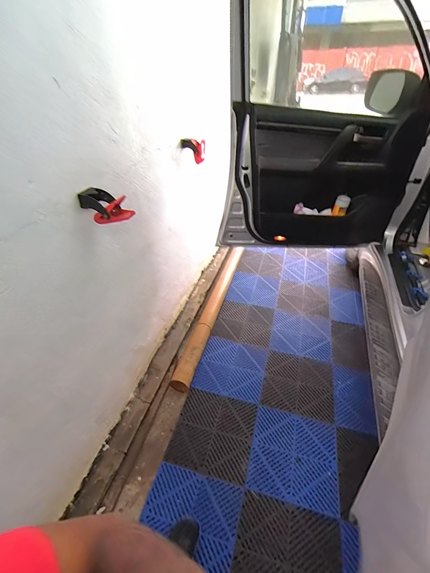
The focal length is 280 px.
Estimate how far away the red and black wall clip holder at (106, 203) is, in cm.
100.4
